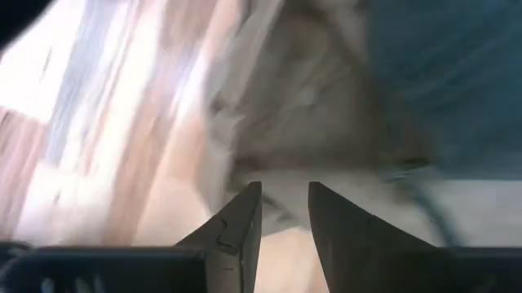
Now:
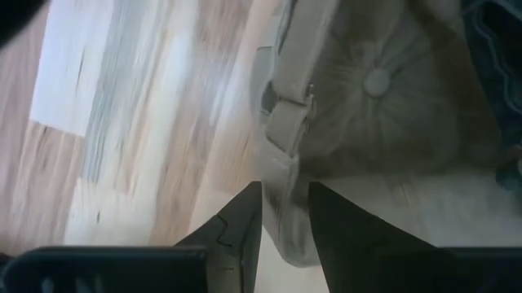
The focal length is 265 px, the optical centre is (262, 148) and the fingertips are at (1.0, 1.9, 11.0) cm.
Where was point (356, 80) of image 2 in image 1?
[290, 93]
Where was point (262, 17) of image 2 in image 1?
[219, 30]
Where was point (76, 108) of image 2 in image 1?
[41, 97]
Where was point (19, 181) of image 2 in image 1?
out of view
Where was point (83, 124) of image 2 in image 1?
[47, 112]
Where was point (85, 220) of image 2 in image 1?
[43, 201]
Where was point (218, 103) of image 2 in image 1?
[177, 101]
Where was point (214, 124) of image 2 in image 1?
[172, 120]
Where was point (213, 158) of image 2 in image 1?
[169, 149]
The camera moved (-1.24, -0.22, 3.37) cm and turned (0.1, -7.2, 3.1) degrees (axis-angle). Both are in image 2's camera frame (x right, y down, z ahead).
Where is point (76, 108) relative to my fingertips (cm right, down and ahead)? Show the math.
Match in image 1: (41, 97)
Lens distortion: small
With the camera's turn undone = (41, 97) rotated by (-0.1, 7.2, -3.1) degrees = (90, 112)
Shift in x = 90 − 76 = 14 px
Pixels from centre = 90 − 262 = -172 px
Depth = (focal length × move right − pixels from centre × move ahead) / shift = (265 × (-1.24) − (-172) × 3.37) / 14 = (-328.6 − (-579.64)) / 14 = 251.04 / 14 = 17.9 cm
Right of the camera ≈ -12.8 cm
Down from the camera ≈ -2.8 cm
Offset = (right, down, depth) − fingertips = (-12.8, -2.8, 17.9) − (1.0, 1.9, 11.0) = (-13.8, -4.7, 6.9) cm
Would closing now pinch that exact spot? no
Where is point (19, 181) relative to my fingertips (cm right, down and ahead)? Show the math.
Match in image 1: out of view, so can't triangulate
Depth ≈ 19.4 cm
Right of the camera ≈ -18.1 cm
Down from the camera ≈ 2.5 cm
Offset = (right, down, depth) − fingertips = (-18.1, 2.5, 19.4) − (1.0, 1.9, 11.0) = (-19.1, 0.6, 8.4) cm
Would closing now pinch that exact spot? no
